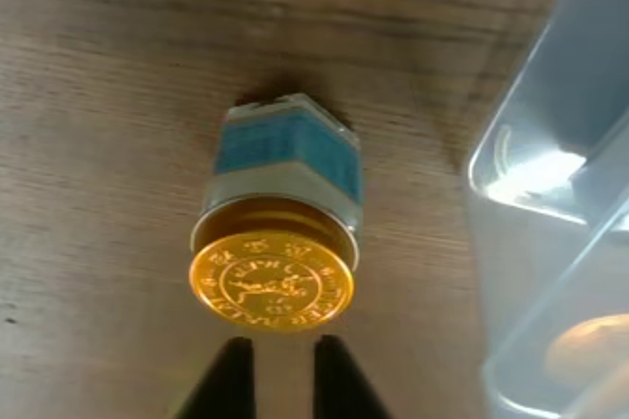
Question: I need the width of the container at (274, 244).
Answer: 37 millimeters.

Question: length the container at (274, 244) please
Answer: 60 millimeters.

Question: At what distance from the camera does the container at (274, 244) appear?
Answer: 133 millimeters.

